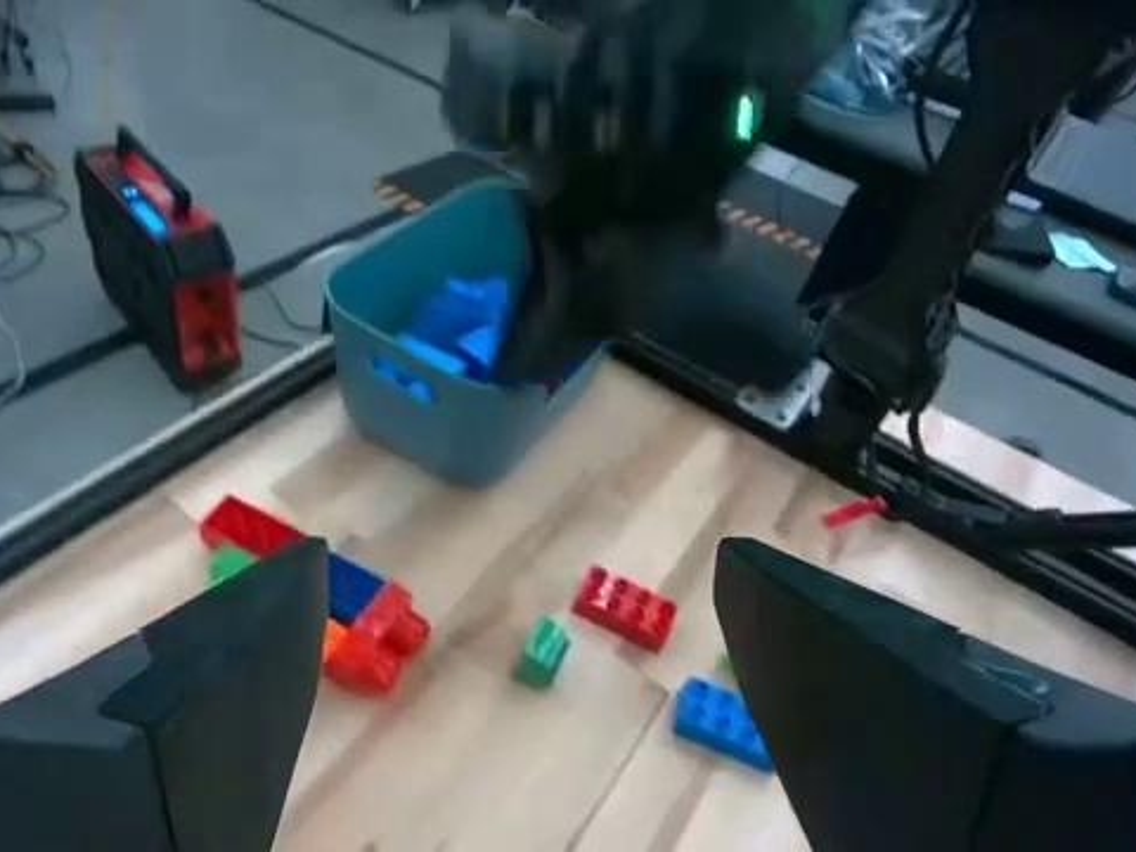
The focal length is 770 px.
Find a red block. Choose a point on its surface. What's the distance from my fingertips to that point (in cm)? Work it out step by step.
Where the fingertips would meet: pixel (527, 567), depth ≈ 11.0 cm
Red block: pixel (616, 604), depth ≈ 50.9 cm
Ahead = object depth − fingertip depth = 50.9 − 11.0 = 39.9 cm
Right of the fingertips ≈ 9.6 cm
Down from the fingertips ≈ 9.5 cm
Straight-line distance = √(ahead² + right² + down²) = √(39.9² + 9.6² + 9.5²) = 42.1 cm
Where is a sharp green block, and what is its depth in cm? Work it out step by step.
Location: (547, 647)
Edge pixels: (528, 686), (557, 623)
Span in pixels = √((557 − 528)² + (686 − 623)²) = 69 px
True span ≈ 4.2 cm
Distance = focal length × true span ÷ span in pixels = 770 × 4.2 ÷ 69 = 46.9 cm
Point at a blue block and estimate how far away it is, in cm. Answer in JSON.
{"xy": [715, 723], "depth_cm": 45.7}
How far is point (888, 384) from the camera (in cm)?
57.9
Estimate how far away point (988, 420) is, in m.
2.236
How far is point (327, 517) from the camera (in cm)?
54.9
